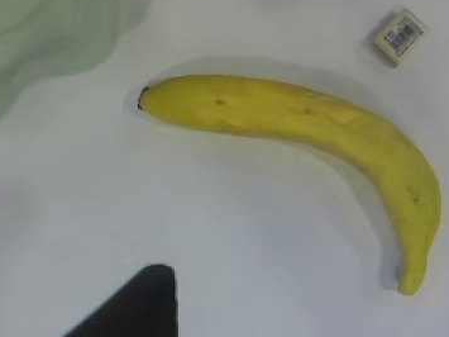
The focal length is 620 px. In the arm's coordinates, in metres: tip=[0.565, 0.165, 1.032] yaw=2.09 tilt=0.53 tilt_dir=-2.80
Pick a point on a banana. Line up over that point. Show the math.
Banana: pixel (313, 133)
Where the gripper would land: (273, 262)
Offset right in the picture ≈ 0.019 m
Offset up in the picture ≈ 0.073 m
Picture right, in the arm's axes = (cos(yaw), sin(yaw)) = (cos(2.09), sin(2.09)) = (-0.496, 0.868)
Picture up, in the arm's axes = (-sin(yaw), cos(yaw)) = (-0.868, -0.496)
Move = offset right × picture right + offset up × picture up = 0.019 × (-0.496, 0.868) + 0.073 × (-0.868, -0.496) = (-0.073, -0.020) m
Goal = tip + move = (0.565, 0.165) + (-0.073, -0.020) = (0.492, 0.145) m
Distance to move = √((-0.073)² + (-0.020)²) = 0.076 m
Lined up before moving (within 0.02 m)? 0.076 ≥ 0.02, so no
